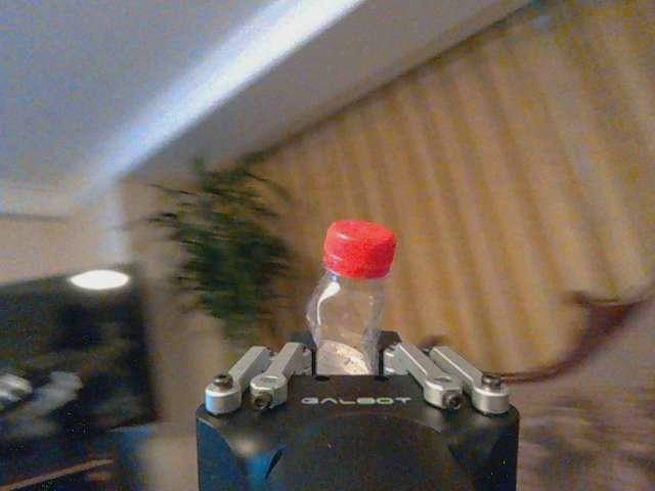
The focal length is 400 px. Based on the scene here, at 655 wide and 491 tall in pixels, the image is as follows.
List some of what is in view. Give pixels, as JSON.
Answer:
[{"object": "bottle", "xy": [348, 301]}]

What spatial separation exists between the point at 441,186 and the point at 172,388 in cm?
174.1

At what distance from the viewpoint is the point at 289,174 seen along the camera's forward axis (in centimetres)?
247.3

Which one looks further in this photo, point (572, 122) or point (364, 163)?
point (364, 163)

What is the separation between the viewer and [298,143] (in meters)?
2.444

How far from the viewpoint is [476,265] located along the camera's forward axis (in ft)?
6.023

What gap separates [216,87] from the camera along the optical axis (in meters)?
1.788

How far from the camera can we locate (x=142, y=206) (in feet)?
7.892

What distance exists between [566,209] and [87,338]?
7.198 ft

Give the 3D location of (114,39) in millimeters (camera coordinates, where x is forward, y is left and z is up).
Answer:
(1531, 807, 810)

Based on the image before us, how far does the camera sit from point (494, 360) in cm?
180.2

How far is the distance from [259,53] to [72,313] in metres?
1.449

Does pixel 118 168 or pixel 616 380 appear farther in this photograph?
pixel 118 168

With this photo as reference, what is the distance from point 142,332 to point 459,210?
5.439 ft

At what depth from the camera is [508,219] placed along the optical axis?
5.767 feet

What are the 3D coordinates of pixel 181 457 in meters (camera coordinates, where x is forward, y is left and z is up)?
(2.163, 0.769, -1.140)

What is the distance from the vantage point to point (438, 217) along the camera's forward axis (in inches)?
76.03

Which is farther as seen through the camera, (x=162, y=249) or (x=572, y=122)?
(x=162, y=249)
